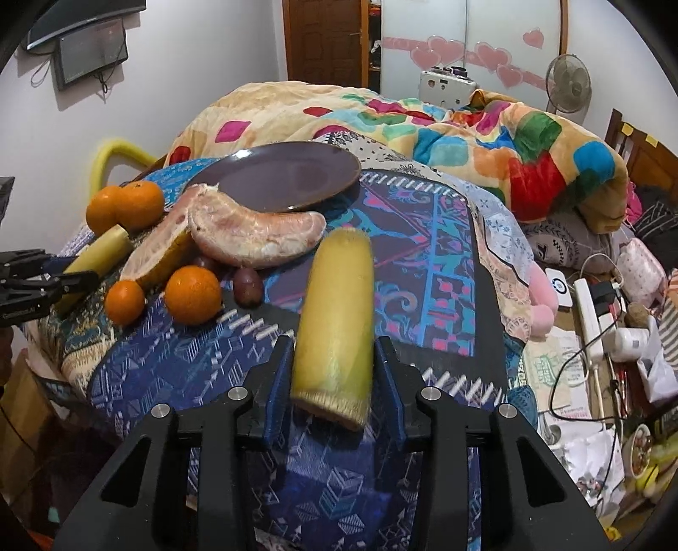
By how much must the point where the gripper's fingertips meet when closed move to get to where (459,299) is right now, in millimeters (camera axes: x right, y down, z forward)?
(82, -25, 27)

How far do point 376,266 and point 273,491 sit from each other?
15.1 cm

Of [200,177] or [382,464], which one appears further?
[200,177]

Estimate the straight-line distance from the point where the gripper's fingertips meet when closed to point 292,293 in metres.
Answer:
0.06

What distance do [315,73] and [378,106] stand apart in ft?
6.38

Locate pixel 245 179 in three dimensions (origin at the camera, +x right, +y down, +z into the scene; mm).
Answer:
(-100, -118, 278)

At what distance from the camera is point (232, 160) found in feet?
1.00

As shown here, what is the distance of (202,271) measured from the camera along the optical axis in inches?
5.65

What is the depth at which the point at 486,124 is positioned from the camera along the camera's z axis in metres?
0.60

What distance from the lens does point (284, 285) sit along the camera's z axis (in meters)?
0.17

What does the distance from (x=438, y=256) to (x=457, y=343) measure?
7.4 centimetres

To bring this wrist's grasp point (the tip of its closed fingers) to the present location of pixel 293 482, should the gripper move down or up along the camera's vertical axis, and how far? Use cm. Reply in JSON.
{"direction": "down", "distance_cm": 5.3}

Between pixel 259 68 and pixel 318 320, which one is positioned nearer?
pixel 318 320

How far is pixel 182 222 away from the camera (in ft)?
0.56

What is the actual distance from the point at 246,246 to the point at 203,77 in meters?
1.93

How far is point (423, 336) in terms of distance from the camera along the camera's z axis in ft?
0.46

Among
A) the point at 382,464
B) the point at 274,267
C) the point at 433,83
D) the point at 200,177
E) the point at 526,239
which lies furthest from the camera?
the point at 433,83

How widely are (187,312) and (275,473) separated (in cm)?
9.7

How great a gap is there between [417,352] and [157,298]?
0.18m

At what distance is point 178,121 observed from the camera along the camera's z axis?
1204 millimetres

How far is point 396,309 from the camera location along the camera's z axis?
15.5 cm

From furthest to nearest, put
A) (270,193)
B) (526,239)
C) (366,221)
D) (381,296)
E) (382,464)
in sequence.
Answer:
(526,239) → (270,193) → (366,221) → (381,296) → (382,464)

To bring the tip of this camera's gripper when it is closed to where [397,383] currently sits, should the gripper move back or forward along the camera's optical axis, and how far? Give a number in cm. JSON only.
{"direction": "back", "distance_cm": 4.7}

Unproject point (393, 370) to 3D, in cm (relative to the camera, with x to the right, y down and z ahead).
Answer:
(2.3, 3.2, 9.0)

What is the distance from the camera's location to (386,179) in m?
0.26

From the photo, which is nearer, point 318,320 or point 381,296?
point 318,320

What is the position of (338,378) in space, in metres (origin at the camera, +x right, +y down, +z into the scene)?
(0.002, 0.036, 0.093)
